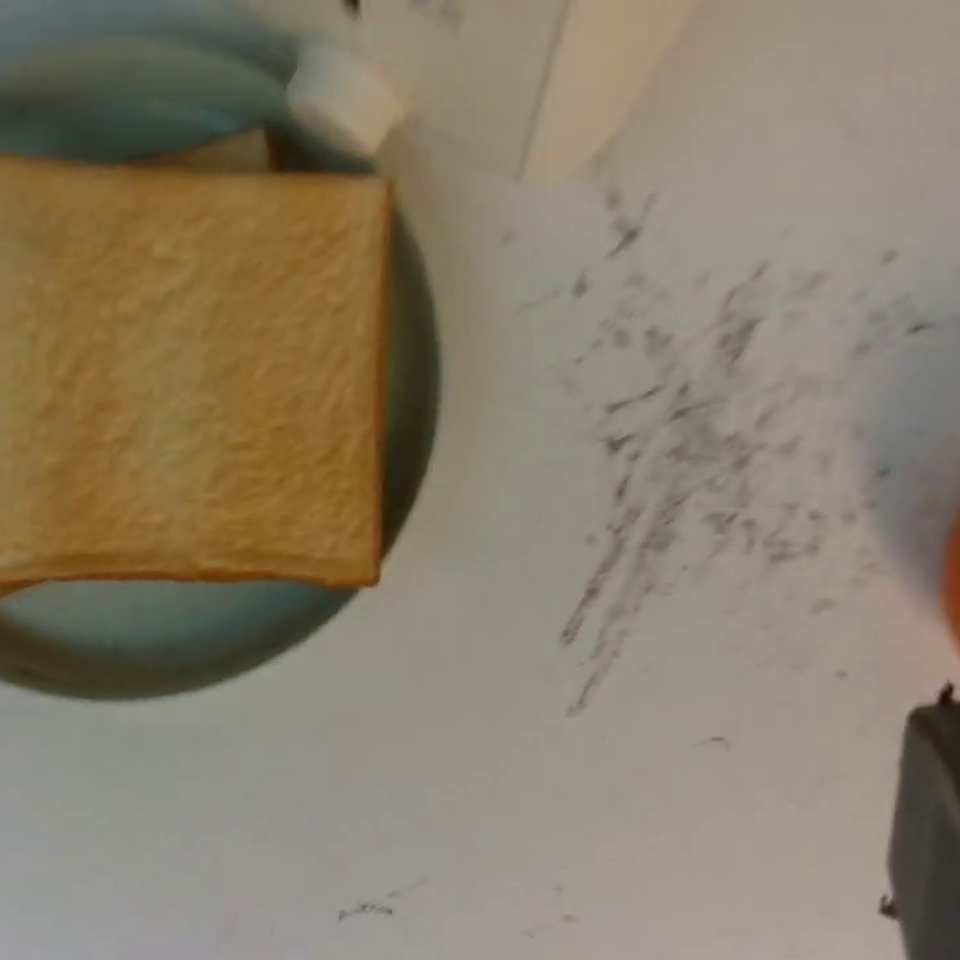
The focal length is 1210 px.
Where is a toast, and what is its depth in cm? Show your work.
Position in the image: (178, 348)
Endpoints: (167, 577), (181, 172)
Size in the image = √((181 - 167)² + (577 - 172)²) = 405 px
Actual size ≈ 11.4 cm
Distance from the camera = focal length · actual size / size in the image = 1210 · 11.4 / 405 = 34.1 cm
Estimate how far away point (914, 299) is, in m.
0.391
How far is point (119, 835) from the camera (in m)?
0.372
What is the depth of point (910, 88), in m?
0.392
